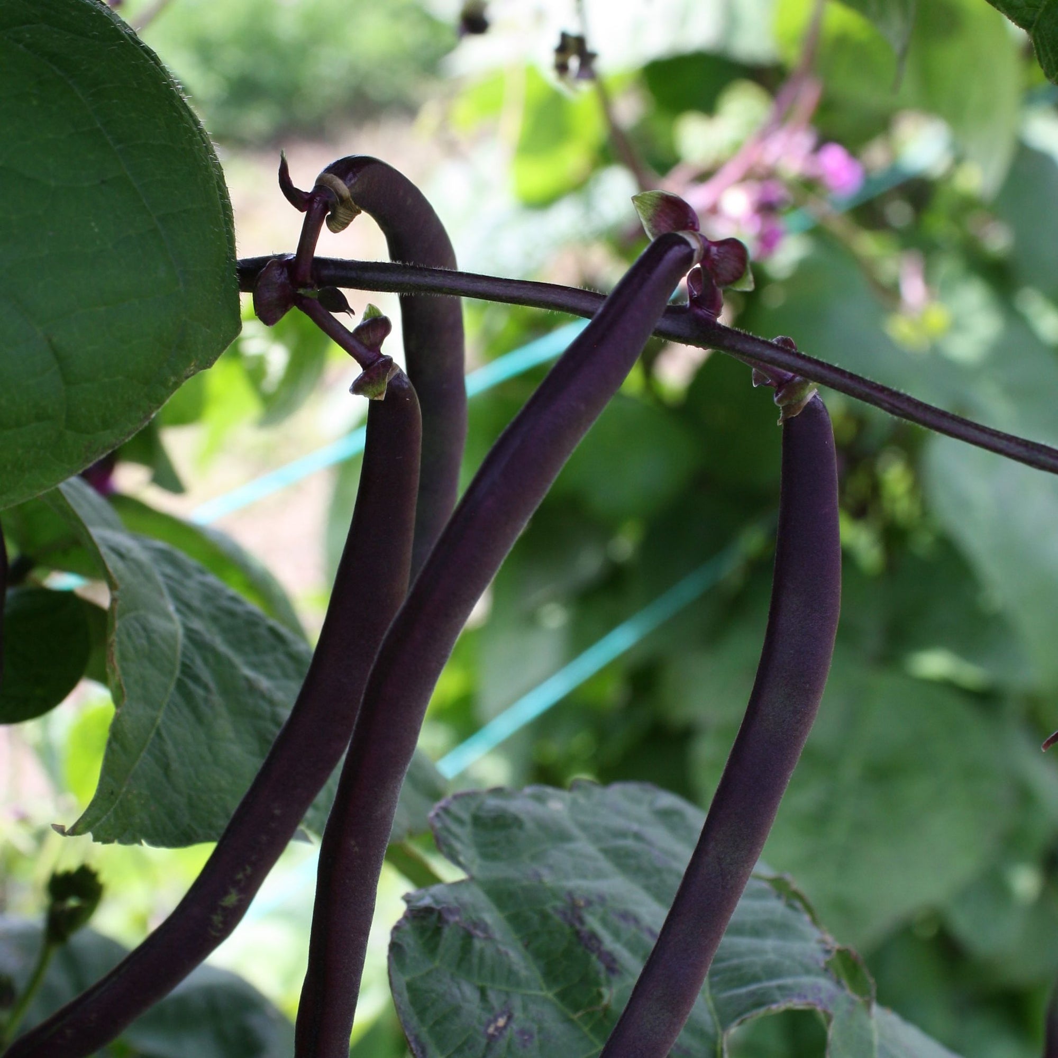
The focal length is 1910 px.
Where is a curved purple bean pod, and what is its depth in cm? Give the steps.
Location: (418, 326)
Edges: (373, 157), (421, 567)
Size in the image = √((421 − 373)² + (567 − 157)²) = 413 px
Physical size ≈ 7.9 cm
Distance = focal length × physical size / size in the image = 1910 × 7.9 / 413 = 36.5 cm
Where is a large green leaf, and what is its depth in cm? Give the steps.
Location: (188, 691)
Edges: (74, 478), (315, 830)
Size in the image = √((315 − 74)² + (830 − 478)²) = 427 px
Physical size ≈ 8.5 cm
Distance = focal length × physical size / size in the image = 1910 × 8.5 / 427 = 38.0 cm
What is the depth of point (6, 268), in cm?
31.2
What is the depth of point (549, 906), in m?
0.40
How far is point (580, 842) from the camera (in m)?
0.43
